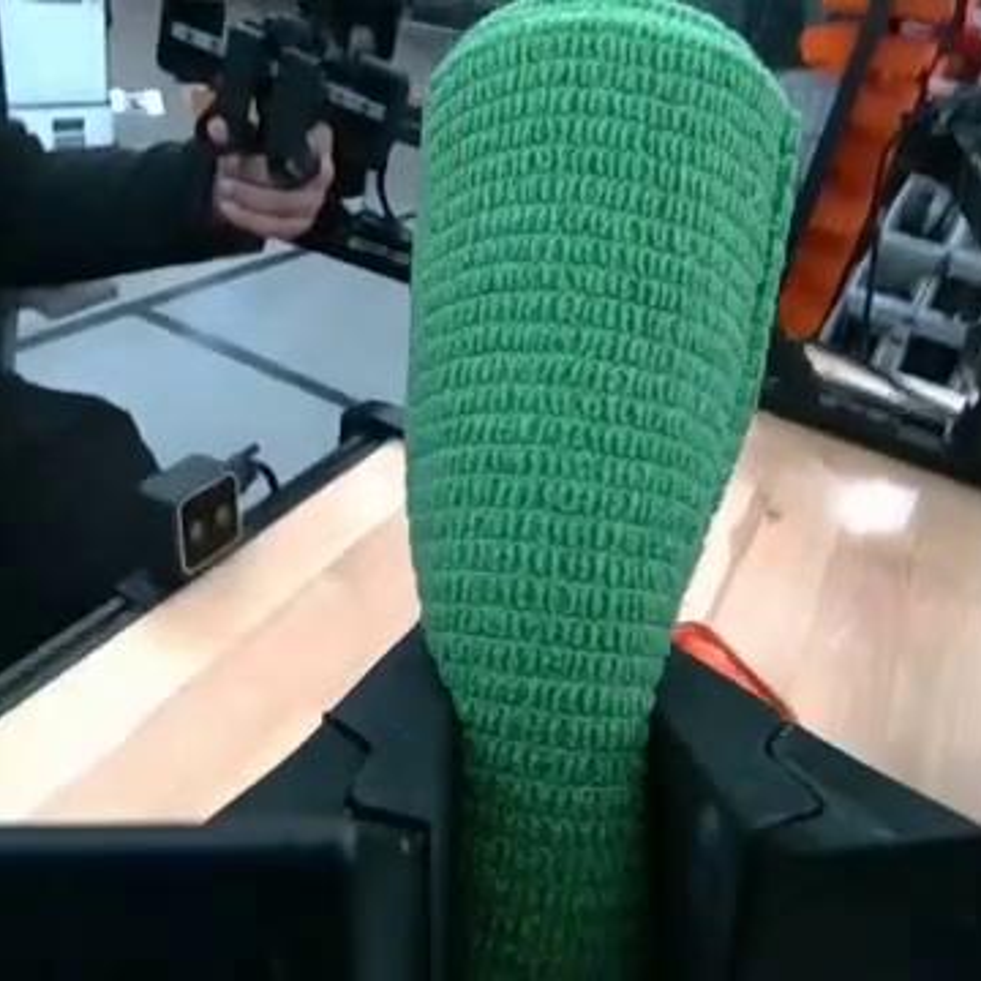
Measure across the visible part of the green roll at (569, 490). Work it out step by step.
Actual span ≈ 2.9 cm
Opposite edges: (410, 474), (717, 505)
Span in the image = √((717 - 410)² + (505 - 474)²) = 309 px
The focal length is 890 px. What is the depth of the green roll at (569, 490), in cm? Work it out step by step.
Distance from the camera = focal length · actual span / span in the image = 890 · 2.9 / 309 = 8.4 cm
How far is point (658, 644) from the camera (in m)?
0.081
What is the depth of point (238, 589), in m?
0.447
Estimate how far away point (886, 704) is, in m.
0.447
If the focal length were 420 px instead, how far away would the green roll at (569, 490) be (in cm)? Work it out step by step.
Distance from the camera = focal length · actual span / span in the image = 420 · 2.9 / 309 = 3.9 cm
